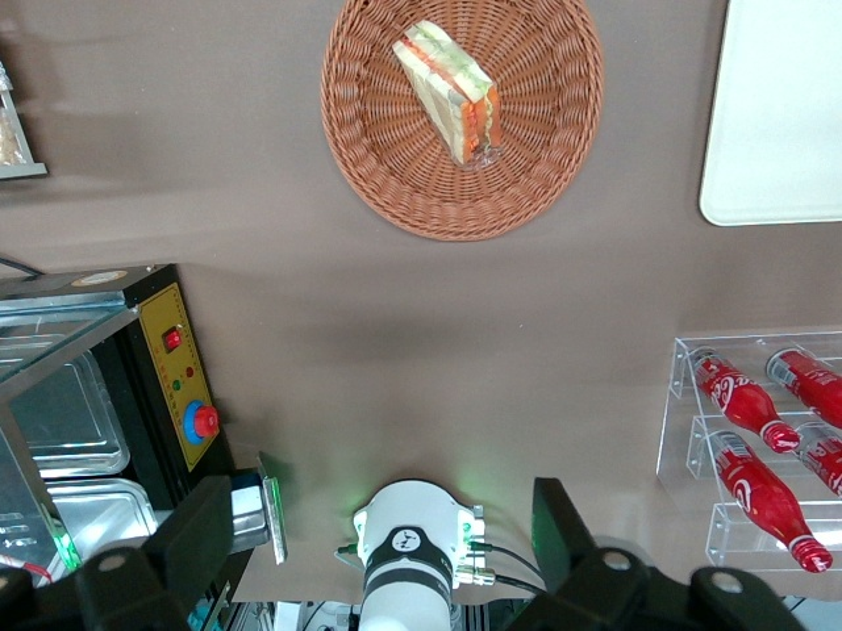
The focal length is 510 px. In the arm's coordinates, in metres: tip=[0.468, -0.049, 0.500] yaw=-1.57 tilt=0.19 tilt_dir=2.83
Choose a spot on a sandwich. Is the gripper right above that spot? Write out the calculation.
Sandwich: at (451, 91)
Where the gripper would land: (434, 234)
Offset right in the picture ≈ 0.018 m
Offset up in the picture ≈ 0.144 m
Picture right, in the arm's axes = (cos(yaw), sin(yaw)) = (cos(-1.57), sin(-1.57)) = (0.001, -1.000)
Picture up, in the arm's axes = (-sin(yaw), cos(yaw)) = (1.000, 0.001)
Move = offset right · picture right + offset up · picture up = 0.018 · (0.001, -1.000) + 0.144 · (1.000, 0.001) = (0.144, -0.018) m
Target = tip + move = (0.468, -0.049) + (0.144, -0.018) = (0.612, -0.067) m
Length of the move = √(0.144² + (-0.018)²) = 0.145 m
Lined up (within 0.02 m)? 0.145 ≥ 0.02, so no
